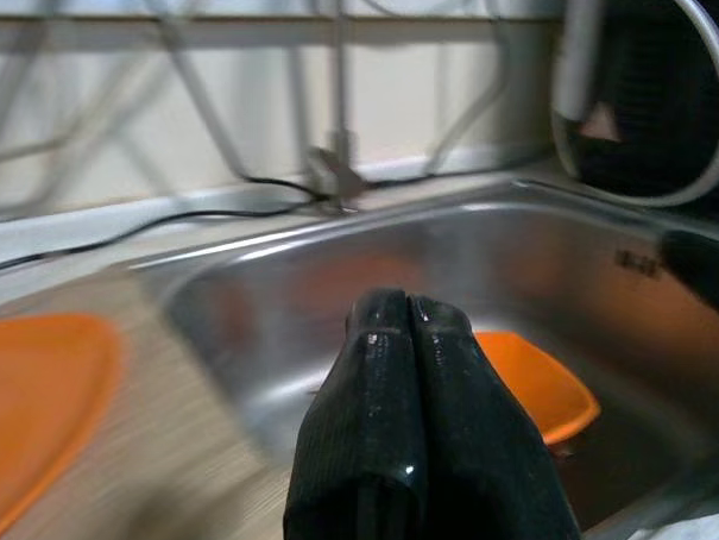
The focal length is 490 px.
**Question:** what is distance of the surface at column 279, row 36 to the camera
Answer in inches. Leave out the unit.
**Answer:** 20.5

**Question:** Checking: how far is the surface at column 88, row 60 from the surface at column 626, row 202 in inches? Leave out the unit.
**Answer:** 23.4

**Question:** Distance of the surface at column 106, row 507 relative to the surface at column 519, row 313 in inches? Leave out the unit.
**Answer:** 20.8

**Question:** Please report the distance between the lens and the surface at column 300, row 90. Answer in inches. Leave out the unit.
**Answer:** 21.9

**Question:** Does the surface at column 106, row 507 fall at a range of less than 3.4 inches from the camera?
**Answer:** no

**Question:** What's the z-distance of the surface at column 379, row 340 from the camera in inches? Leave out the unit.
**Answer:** 2.9

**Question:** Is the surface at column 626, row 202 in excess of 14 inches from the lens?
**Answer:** yes

